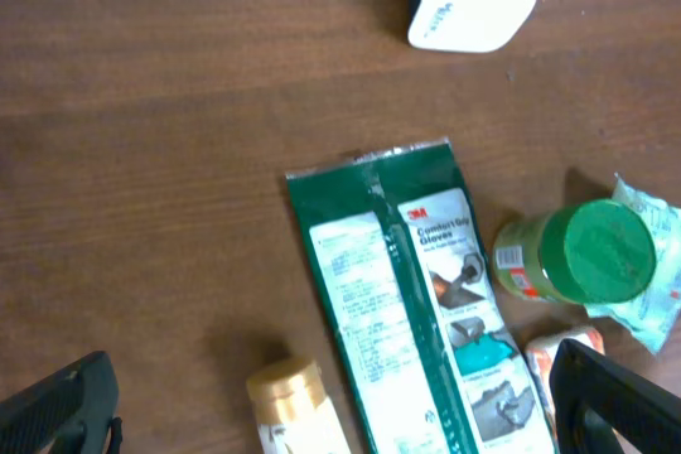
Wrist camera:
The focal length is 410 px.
[request] From the camera's view, which of right or left makes the statement 'the jar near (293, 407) lies to the ___ of the round green lid' untrue?
[reply] right
[request] Which way should a virtual pan shift the view, left or right, so that the round green lid drifts toward the centre?
[reply] right
[request] If the photo were flipped upside down, which of the round green lid or the jar would end up nearer the bottom edge?
[reply] the round green lid
